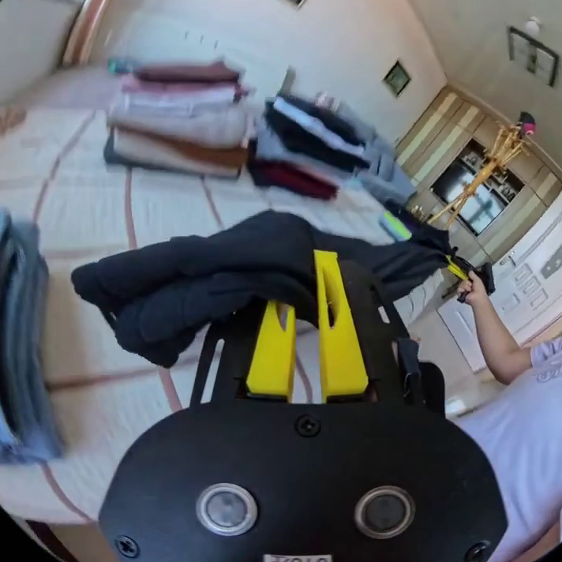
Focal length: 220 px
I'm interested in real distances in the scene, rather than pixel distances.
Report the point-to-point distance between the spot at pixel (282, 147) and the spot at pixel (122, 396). approximately 0.79 metres
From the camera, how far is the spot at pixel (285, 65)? approximately 1.87 metres
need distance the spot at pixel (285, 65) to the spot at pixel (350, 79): approximately 1.12 metres
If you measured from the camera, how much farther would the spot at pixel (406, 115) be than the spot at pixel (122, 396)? approximately 3.02 metres
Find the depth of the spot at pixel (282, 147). approximately 0.68 metres
